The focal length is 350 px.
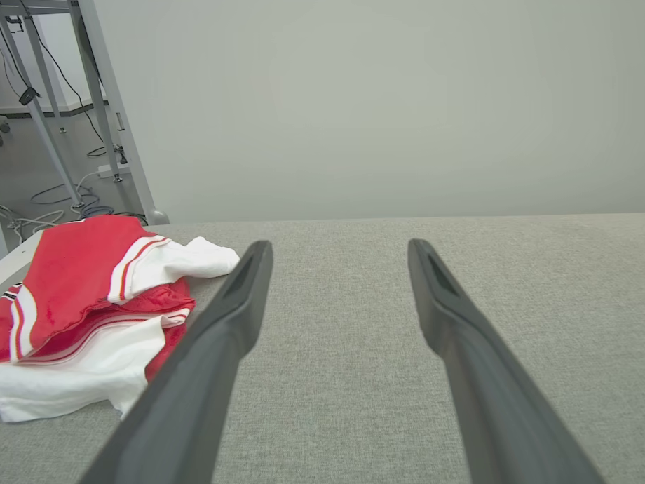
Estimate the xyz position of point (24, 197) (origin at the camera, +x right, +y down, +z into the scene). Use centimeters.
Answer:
(-129.0, -19.3, 144.9)

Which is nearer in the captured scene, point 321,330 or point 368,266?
point 321,330

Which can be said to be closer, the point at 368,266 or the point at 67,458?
the point at 67,458

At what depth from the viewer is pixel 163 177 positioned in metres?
0.722

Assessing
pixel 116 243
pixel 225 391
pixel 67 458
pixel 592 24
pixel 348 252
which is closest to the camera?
pixel 225 391

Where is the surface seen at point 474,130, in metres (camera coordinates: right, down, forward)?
(0.279, -0.205, 0.613)

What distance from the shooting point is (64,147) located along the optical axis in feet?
6.583

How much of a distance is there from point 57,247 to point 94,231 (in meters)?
0.038

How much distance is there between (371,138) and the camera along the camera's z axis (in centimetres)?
63.8

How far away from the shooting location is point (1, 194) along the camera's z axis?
1.497 metres

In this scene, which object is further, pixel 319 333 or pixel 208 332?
pixel 319 333

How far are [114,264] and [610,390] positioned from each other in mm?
409

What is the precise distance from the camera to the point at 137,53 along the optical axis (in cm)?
58.1

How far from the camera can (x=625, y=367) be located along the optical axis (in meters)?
0.260

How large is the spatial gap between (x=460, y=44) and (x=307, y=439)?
59.5 cm

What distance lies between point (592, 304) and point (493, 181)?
0.404 metres

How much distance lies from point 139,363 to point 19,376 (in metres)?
0.088

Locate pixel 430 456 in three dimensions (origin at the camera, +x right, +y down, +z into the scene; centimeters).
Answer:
(6.8, 13.5, 21.8)

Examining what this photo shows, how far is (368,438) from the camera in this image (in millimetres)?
229

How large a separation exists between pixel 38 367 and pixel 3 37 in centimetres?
128.8

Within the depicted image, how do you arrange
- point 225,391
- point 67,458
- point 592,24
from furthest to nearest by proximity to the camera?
1. point 592,24
2. point 67,458
3. point 225,391

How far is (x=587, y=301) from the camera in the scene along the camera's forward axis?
320 mm

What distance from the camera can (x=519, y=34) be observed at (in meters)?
0.522
